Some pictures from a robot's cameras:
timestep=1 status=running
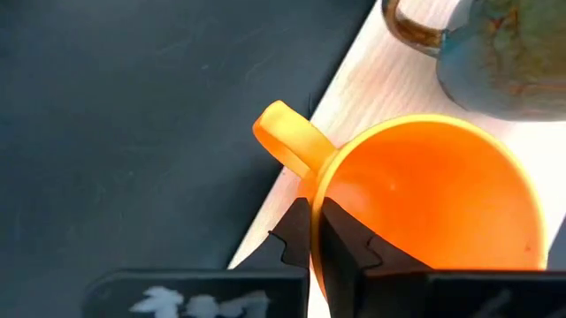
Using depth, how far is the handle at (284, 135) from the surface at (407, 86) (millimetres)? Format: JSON {"answer_mm": 131}
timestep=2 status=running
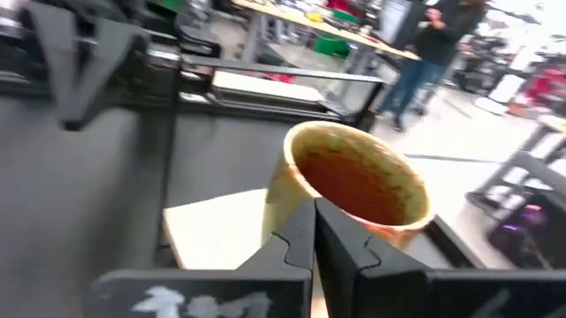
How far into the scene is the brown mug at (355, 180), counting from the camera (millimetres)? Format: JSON {"answer_mm": 224}
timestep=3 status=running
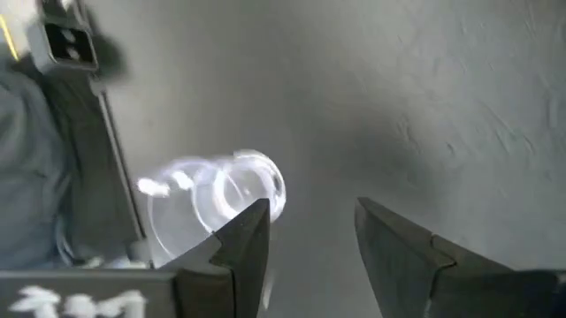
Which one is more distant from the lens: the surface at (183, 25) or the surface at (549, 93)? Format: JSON {"answer": "surface at (183, 25)"}
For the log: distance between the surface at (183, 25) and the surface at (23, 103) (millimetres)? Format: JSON {"answer_mm": 452}
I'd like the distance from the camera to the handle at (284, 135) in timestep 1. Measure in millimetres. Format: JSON {"answer_mm": 119}
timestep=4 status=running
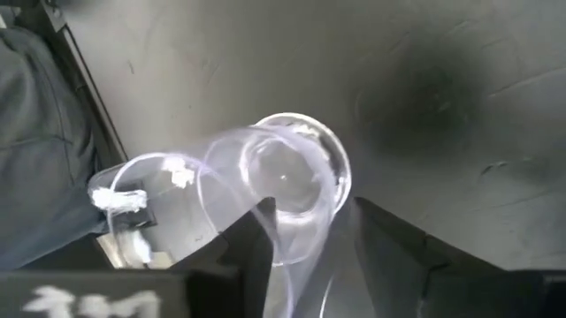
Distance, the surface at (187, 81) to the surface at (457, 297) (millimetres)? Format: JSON {"answer_mm": 175}
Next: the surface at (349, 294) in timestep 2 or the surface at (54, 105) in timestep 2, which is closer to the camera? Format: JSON {"answer": "surface at (349, 294) in timestep 2"}
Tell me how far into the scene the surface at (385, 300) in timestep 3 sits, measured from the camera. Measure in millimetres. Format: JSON {"answer_mm": 81}
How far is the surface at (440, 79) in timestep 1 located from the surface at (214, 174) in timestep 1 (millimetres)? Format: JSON {"answer_mm": 180}
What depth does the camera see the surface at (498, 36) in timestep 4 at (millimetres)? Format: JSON {"answer_mm": 106}
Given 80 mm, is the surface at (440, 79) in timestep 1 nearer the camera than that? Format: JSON {"answer": false}
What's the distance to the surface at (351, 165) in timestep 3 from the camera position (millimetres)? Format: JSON {"answer_mm": 231}
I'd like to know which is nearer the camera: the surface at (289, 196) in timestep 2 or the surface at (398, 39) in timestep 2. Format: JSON {"answer": "surface at (289, 196) in timestep 2"}
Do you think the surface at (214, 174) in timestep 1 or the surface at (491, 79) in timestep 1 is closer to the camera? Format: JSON {"answer": "surface at (491, 79) in timestep 1"}
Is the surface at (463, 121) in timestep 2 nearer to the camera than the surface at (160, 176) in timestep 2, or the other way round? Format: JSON {"answer": "surface at (160, 176) in timestep 2"}
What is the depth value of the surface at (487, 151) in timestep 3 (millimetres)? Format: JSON {"answer_mm": 199}
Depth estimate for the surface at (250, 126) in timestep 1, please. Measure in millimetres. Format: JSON {"answer_mm": 238}
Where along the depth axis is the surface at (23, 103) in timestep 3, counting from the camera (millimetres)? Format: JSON {"answer_mm": 513}
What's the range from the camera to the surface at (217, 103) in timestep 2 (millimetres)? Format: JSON {"answer_mm": 501}
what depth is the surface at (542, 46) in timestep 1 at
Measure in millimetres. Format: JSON {"answer_mm": 113}
